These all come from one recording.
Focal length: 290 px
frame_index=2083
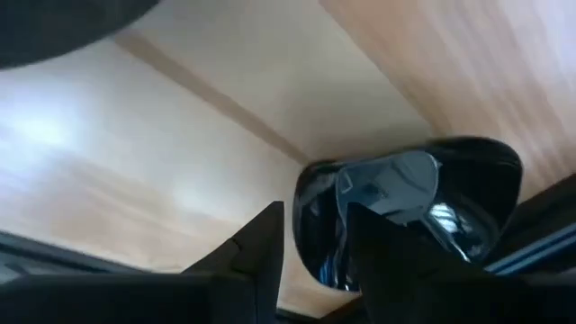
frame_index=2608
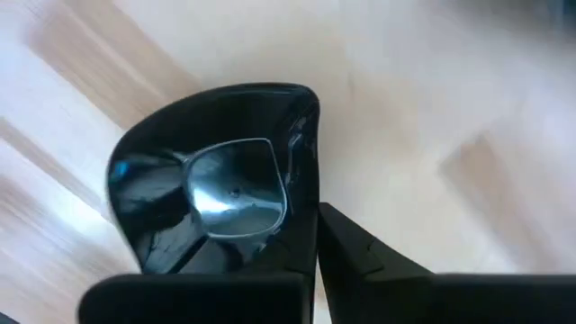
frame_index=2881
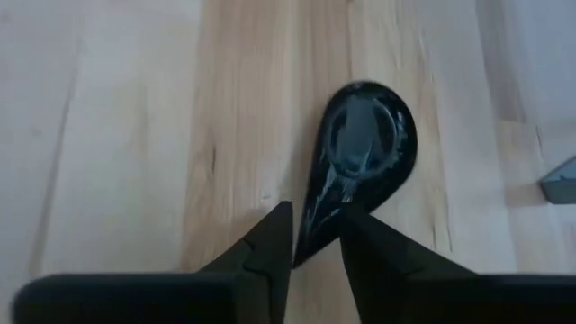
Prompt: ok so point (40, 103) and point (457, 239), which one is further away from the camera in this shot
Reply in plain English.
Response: The farther one is point (457, 239).

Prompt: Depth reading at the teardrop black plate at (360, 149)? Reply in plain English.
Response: The depth is 122 millimetres.

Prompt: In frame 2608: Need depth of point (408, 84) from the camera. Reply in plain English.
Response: The depth is 116 millimetres.

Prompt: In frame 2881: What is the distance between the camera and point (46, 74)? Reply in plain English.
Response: That's 109 millimetres.

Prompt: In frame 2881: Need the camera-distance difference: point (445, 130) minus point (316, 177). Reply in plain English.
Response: It's 52 millimetres deeper.

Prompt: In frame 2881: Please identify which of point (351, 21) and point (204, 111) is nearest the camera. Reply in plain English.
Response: Point (204, 111) is closer to the camera.

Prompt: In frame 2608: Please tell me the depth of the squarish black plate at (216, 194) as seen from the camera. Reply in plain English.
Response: Depth: 114 millimetres.

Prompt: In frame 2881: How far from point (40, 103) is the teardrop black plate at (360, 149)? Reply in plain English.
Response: Just about 123 millimetres.

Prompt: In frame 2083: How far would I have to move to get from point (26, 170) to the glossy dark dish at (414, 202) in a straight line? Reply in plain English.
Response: Roughly 132 millimetres in a straight line.

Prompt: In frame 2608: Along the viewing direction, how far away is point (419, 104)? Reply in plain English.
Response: Somewhere near 119 millimetres.

